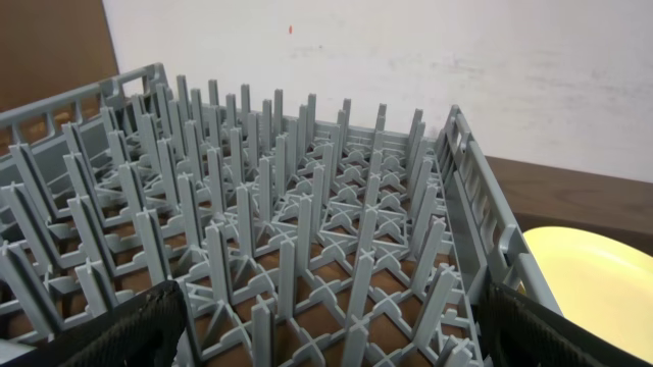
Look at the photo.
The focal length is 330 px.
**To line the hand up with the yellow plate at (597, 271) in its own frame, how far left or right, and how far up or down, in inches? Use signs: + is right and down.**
11.3, 6.5

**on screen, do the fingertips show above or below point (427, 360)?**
above

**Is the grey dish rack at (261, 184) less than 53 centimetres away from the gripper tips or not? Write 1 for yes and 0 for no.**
1

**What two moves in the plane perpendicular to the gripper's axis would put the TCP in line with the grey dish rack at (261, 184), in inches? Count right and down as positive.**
-2.6, 2.8

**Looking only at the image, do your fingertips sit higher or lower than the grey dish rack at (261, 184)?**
lower

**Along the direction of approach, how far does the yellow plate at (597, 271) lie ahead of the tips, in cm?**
20.3

